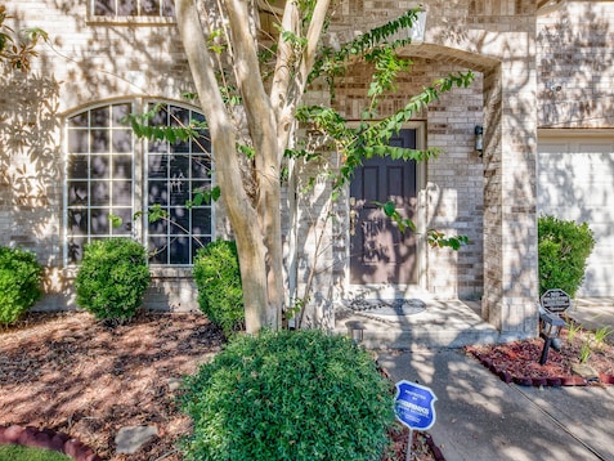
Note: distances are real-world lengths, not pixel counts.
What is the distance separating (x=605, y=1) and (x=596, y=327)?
491cm

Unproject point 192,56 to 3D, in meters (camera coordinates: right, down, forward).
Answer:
(-0.76, -1.16, 2.84)

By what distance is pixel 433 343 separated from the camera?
4.74 metres

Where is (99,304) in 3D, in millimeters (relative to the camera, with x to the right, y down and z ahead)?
(-2366, 844, 4979)

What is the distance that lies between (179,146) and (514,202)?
14.3 feet

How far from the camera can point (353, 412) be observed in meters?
2.18

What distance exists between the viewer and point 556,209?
21.8 ft

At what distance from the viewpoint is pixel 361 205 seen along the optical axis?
252 inches

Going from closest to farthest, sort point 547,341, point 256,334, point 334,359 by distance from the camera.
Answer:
1. point 334,359
2. point 256,334
3. point 547,341

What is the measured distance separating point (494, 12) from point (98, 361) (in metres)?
5.51

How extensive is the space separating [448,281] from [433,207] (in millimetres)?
1116

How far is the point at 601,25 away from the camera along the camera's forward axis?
20.5 feet

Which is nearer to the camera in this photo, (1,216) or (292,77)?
(292,77)

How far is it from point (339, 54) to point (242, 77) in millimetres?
1633

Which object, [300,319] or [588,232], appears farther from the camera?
[588,232]

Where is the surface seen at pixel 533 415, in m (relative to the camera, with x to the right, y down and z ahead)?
(1.78, 1.45, 3.28)

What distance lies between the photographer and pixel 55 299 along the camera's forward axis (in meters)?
5.84

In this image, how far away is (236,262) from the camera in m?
4.70

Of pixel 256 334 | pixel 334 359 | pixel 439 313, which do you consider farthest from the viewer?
pixel 439 313

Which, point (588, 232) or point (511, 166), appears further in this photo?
point (588, 232)

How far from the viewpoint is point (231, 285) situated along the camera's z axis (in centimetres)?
458

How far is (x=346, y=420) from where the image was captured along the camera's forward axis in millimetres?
2172

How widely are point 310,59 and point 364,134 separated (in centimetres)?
73
